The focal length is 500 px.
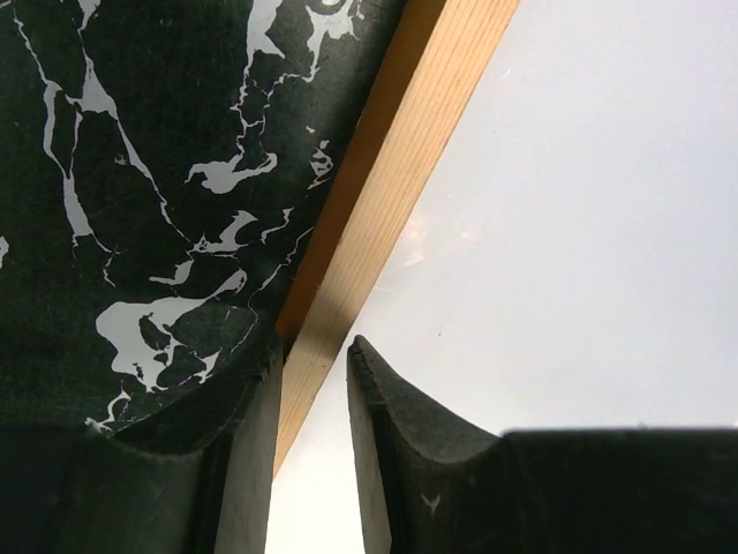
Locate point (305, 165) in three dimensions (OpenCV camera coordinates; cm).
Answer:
(-1.7, -2.9, 13.2)

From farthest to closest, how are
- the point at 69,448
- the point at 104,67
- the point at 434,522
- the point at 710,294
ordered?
the point at 710,294 → the point at 104,67 → the point at 434,522 → the point at 69,448

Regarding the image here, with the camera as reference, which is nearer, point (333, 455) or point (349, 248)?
point (349, 248)

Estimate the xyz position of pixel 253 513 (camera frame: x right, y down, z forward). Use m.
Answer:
(-0.022, 0.044, 0.091)

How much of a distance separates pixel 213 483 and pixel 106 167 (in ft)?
0.303

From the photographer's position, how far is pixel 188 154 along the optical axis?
0.398ft

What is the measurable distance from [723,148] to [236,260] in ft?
0.494

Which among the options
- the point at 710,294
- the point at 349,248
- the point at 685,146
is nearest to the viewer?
the point at 349,248

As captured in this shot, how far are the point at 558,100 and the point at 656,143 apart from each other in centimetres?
3.9

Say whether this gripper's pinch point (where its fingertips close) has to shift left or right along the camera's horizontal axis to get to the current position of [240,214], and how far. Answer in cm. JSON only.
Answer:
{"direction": "left", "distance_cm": 1.9}

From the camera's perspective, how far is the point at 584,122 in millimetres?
142

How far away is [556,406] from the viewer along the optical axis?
0.734 feet

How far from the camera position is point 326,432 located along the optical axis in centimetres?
19.9

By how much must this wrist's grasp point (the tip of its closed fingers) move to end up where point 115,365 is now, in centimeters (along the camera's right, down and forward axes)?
(-6.5, 1.0, 0.6)

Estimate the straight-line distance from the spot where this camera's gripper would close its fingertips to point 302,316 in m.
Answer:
0.008

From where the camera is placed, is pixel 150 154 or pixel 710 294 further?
pixel 710 294

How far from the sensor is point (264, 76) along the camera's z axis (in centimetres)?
11.6

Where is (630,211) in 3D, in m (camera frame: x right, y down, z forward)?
(0.083, -0.021, 0.167)

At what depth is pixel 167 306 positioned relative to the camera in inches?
5.75

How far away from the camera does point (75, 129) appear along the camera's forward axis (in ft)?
0.363

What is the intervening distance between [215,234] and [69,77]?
0.051m

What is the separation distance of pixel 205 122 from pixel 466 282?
0.095m

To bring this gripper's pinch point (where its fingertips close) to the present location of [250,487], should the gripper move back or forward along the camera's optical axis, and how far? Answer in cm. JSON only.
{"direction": "back", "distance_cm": 6.2}

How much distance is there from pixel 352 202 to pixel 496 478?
98 mm

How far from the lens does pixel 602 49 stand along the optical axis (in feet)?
0.430

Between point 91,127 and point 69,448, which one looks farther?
point 91,127

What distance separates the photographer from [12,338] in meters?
0.138
